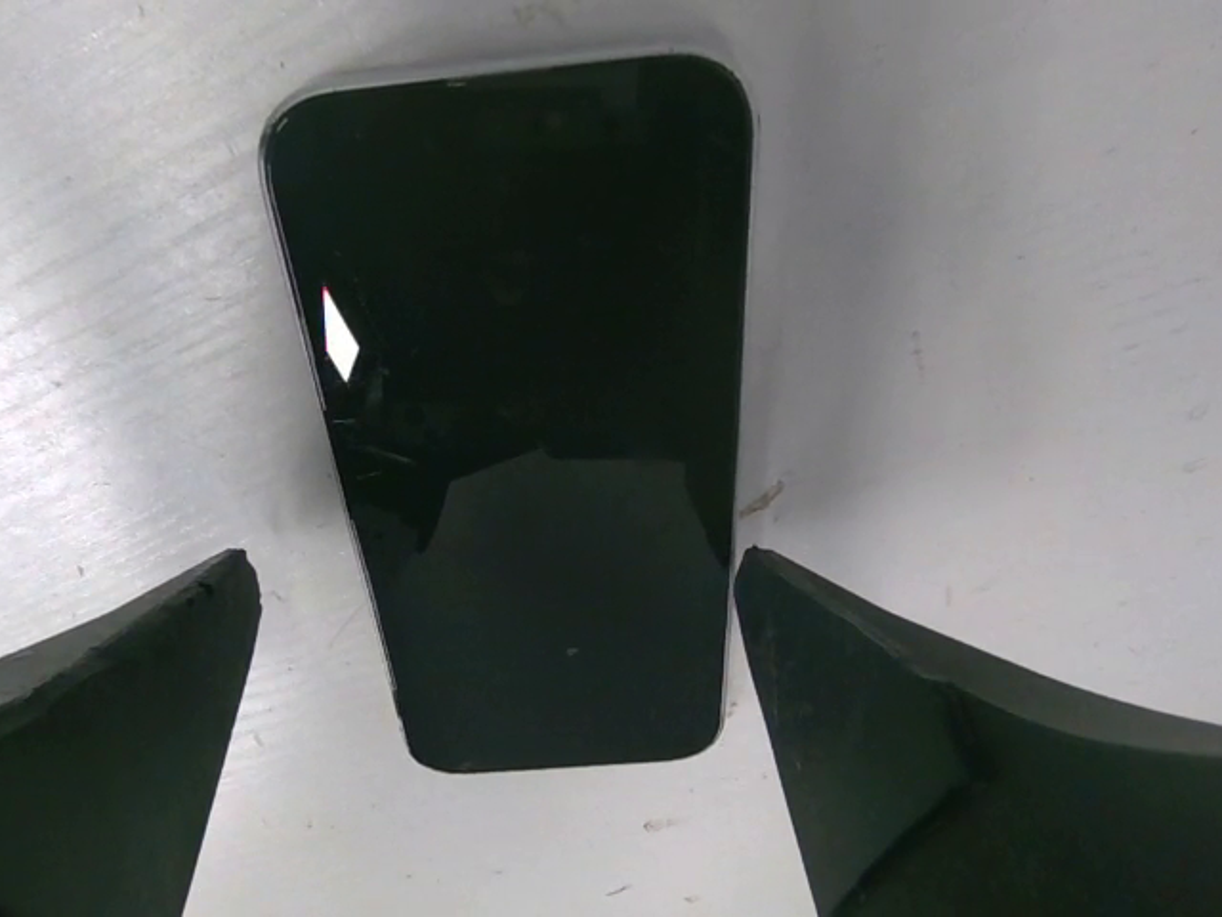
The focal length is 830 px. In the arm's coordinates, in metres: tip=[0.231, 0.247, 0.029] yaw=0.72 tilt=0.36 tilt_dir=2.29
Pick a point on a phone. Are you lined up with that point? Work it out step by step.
Phone: pixel (535, 402)
Going straight down, the gripper lands at: (498, 541)
Error right in the image: about 0.006 m
Error up in the image: about 0.028 m
Image right, in the arm's axes = (cos(yaw), sin(yaw)) = (cos(0.72), sin(0.72)) = (0.752, 0.659)
Image up, in the arm's axes = (-sin(yaw), cos(yaw)) = (-0.659, 0.752)
Move = error right * image right + error up * image up = 0.006 * (0.752, 0.659) + 0.028 * (-0.659, 0.752) = (-0.014, 0.025) m
Goal = tip + move = (0.231, 0.247) + (-0.014, 0.025) = (0.217, 0.272) m
Length of the move = sqrt((-0.014)^2 + 0.025^2) = 0.029 m
Lined up (within 0.02 m)? 0.029 >= 0.02, so no
